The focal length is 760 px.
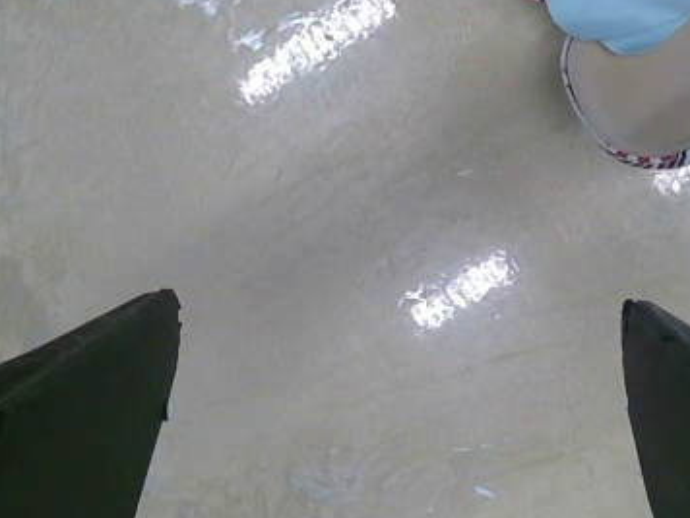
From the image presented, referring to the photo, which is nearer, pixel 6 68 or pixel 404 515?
pixel 6 68

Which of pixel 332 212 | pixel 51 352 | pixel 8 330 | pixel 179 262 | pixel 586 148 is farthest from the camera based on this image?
pixel 8 330

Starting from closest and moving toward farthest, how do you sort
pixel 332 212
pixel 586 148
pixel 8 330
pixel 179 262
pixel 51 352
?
pixel 51 352 < pixel 586 148 < pixel 332 212 < pixel 179 262 < pixel 8 330

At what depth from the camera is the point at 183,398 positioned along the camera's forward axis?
12.12 inches

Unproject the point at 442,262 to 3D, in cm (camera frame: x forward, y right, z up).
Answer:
(26.5, 3.4, -0.1)

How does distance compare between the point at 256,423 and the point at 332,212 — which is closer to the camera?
the point at 332,212

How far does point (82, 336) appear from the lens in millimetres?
121

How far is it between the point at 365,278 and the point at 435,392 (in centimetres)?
5.0

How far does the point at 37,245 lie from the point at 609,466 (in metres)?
0.228

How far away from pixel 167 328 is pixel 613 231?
159mm

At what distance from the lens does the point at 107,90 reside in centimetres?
27.2

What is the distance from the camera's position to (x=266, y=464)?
30.9cm

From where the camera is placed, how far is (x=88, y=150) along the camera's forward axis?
11.10 inches

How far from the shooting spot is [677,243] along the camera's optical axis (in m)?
0.243

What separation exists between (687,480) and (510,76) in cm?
16.0

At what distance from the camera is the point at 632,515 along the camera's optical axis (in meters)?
0.280

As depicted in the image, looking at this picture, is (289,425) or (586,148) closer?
(586,148)

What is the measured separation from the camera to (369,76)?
0.816ft

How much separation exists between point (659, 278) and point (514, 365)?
60 millimetres

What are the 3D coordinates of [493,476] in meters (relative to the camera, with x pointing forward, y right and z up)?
(0.288, 0.056, -0.081)

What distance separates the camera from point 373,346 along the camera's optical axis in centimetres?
28.1

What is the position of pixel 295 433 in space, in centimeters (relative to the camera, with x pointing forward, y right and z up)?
(30.2, -1.8, -6.6)

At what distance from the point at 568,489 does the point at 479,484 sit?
33 mm
